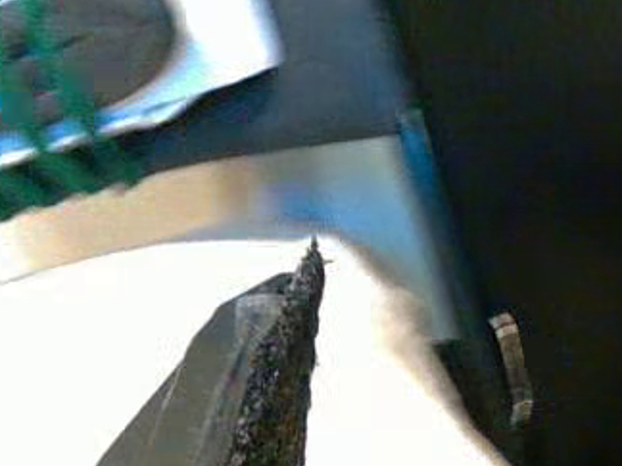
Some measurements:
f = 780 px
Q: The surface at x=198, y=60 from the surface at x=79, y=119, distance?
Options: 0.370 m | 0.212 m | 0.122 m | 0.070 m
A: 0.070 m
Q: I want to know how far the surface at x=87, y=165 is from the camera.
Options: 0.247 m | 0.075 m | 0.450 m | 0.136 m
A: 0.450 m
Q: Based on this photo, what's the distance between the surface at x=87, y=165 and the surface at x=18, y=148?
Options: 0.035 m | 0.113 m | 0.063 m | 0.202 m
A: 0.035 m
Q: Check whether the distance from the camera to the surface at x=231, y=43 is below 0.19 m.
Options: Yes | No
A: No
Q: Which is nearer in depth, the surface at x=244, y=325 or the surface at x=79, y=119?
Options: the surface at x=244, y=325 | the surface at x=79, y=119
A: the surface at x=244, y=325
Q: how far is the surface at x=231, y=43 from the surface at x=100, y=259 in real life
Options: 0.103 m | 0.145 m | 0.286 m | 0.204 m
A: 0.145 m
